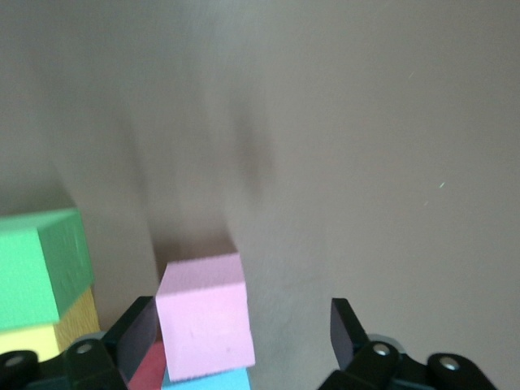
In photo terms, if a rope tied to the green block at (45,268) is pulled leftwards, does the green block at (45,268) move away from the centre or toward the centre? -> Away from the centre
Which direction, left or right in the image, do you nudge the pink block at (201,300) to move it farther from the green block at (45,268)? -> Right
